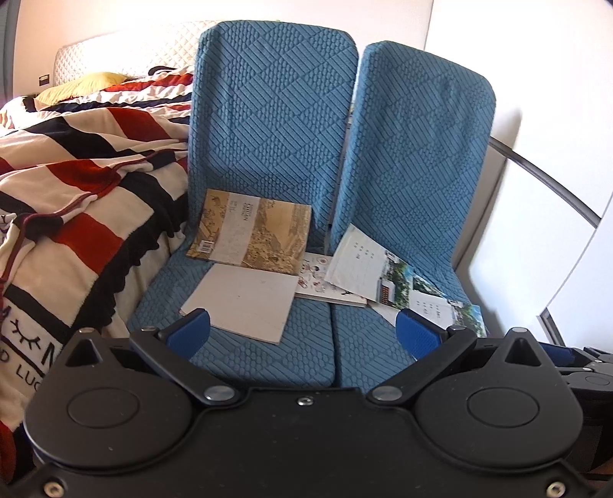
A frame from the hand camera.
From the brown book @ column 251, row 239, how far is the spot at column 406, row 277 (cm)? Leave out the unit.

40.6

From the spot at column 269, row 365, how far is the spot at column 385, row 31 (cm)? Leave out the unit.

179.8

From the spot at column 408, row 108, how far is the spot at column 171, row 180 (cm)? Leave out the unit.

59.7

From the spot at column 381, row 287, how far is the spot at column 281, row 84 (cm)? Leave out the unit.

52.2

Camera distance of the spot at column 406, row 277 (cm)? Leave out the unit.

70.7

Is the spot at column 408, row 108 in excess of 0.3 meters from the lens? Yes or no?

yes

